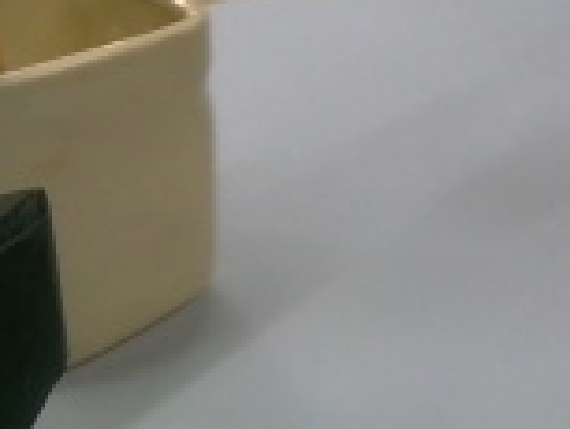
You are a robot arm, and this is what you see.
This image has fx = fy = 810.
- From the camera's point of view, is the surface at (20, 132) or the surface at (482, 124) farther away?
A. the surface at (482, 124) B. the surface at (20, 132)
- A.
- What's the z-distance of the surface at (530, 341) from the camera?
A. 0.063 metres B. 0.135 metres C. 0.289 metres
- C.
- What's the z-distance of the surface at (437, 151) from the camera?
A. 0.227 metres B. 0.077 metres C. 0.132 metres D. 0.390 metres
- D.
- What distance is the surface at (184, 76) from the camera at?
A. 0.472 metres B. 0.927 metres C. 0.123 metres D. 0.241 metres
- D.
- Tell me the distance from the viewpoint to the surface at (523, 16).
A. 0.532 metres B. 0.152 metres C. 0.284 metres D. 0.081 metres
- A.
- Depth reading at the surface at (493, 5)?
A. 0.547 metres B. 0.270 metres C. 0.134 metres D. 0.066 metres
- A.
